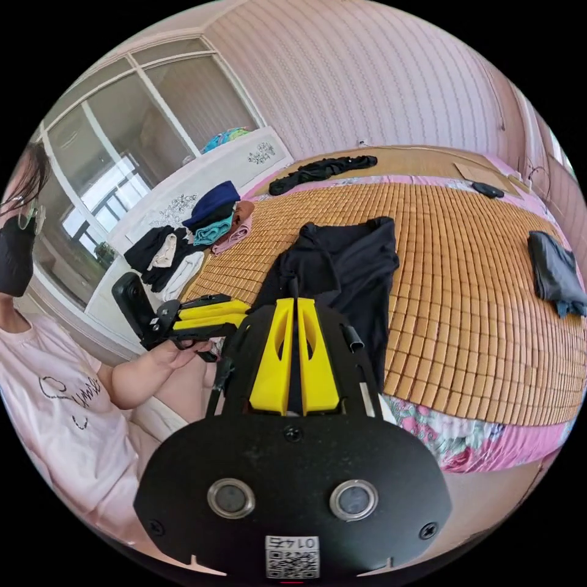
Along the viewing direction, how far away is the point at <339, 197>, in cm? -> 75.9 centimeters
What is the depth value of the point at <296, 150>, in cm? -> 162.7 centimeters
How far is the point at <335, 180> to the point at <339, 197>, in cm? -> 31.0 centimeters
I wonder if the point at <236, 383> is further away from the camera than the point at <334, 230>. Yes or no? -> no
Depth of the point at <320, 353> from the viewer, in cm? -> 7.7 centimeters
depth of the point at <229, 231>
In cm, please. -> 87.2 centimeters
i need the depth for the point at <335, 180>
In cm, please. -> 93.1 centimeters
